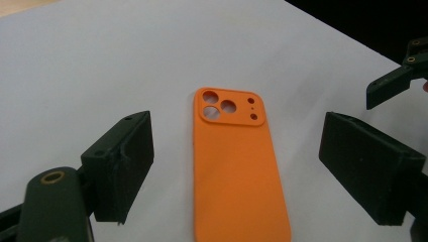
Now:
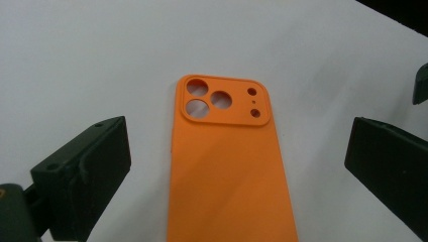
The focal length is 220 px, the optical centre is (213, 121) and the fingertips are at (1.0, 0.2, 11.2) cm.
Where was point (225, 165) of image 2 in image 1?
[233, 154]
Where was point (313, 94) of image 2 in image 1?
[297, 103]
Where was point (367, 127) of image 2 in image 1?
[336, 121]
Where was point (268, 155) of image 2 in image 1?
[263, 147]
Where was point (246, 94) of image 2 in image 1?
[247, 102]
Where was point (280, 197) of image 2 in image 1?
[272, 179]
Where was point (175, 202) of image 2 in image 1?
[198, 180]
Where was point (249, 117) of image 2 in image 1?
[249, 119]
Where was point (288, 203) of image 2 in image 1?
[278, 184]
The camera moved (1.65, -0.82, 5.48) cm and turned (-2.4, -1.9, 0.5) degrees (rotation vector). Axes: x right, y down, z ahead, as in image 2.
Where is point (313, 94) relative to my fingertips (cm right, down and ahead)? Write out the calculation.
Same point in image 1: (297, 103)
Lens distortion: small
Corrected for the turn = (297, 103) rotated by (2.4, 1.9, -0.5) degrees = (306, 93)
Shift in x = 306 - 313 = -7 px, too small to triangulate
Estimated depth ≈ 20.4 cm
Right of the camera = (x - centre x) × depth / focal length = (313 - 213) × 20.4 / 220 = 9.3 cm
Down from the camera = (y - centre y) × depth / focal length = (94 - 121) × 20.4 / 220 = -2.5 cm
Offset = (right, down, depth) - fingertips = (9.3, -2.5, 20.4) - (1.0, 0.2, 11.2) = (8.3, -2.7, 9.2) cm
Is that point where the fingertips would close? no
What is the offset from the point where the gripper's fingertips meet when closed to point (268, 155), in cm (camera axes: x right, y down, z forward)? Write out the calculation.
Same point in image 1: (263, 147)
Lens distortion: small
Corrected for the turn = (263, 147) rotated by (2.4, 1.9, -0.5) degrees = (271, 137)
Shift in y = 137 - 155 = -18 px
Pixels from centre = 137 - 121 = 16 px
Depth = (focal length × move down - pixels from centre × move ahead) / shift = (220 × (-0.82) - 16 × 5.48) / (-18) = (-180.4 - 87.68) / (-18) = -268.08 / (-18) = 14.9 cm
Right of the camera = (x - centre x) × depth / focal length = (268 - 213) × 14.9 / 220 = 3.7 cm
Down from the camera = (y - centre y) × depth / focal length = (155 - 121) × 14.9 / 220 = 2.3 cm
Offset = (right, down, depth) - fingertips = (3.7, 2.3, 14.9) - (1.0, 0.2, 11.2) = (2.7, 2.1, 3.7) cm
Is that point where the fingertips would close? no
